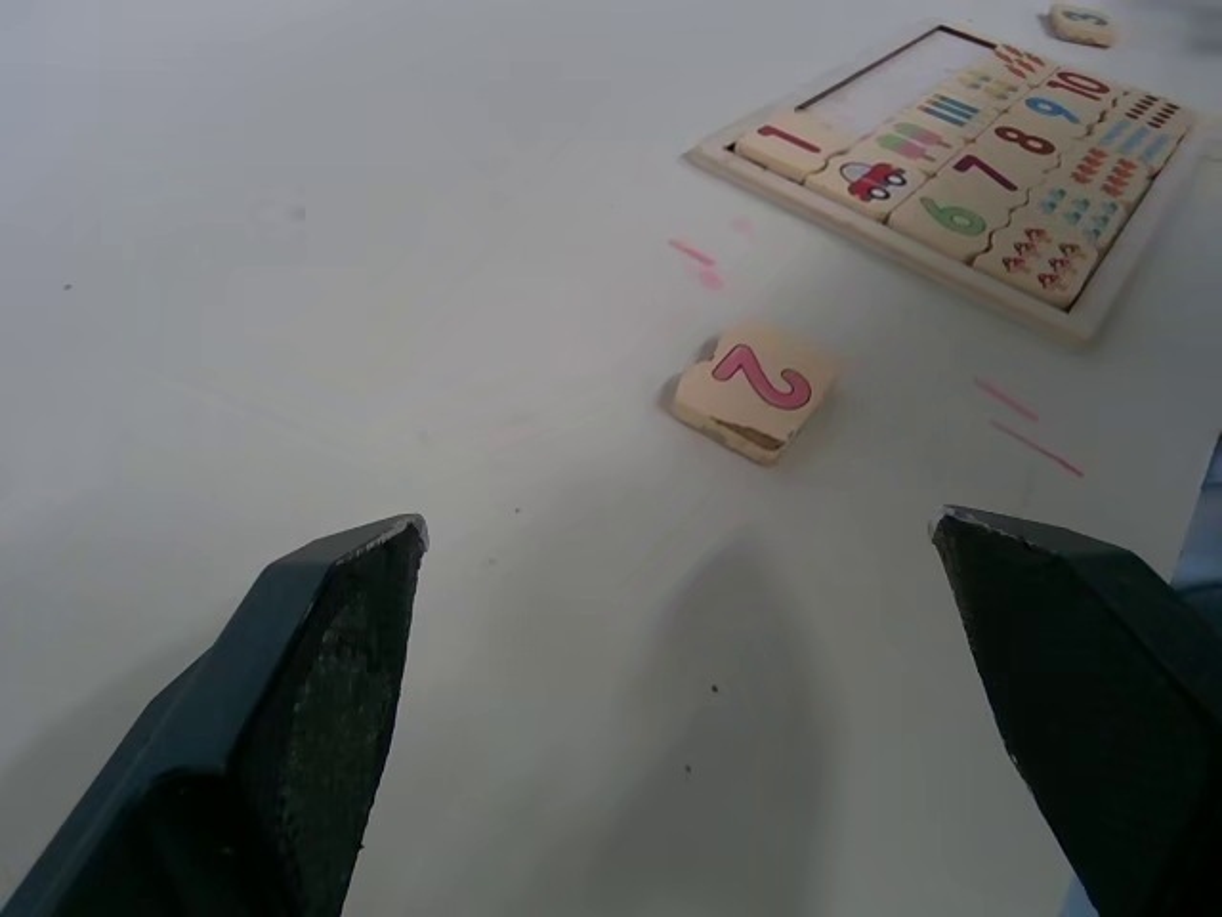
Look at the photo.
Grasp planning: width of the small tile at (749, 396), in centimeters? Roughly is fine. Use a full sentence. Measured across, the small tile at (749, 396) comes to 3 cm.
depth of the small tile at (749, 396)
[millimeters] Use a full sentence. The distance between the lens and the small tile at (749, 396) is 165 mm.
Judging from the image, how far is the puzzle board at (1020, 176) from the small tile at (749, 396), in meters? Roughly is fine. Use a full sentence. distance from the puzzle board at (1020, 176) to the small tile at (749, 396) is roughly 0.16 m
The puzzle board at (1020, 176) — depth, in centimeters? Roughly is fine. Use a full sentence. From where the picture was taken, the puzzle board at (1020, 176) is about 25 cm away.
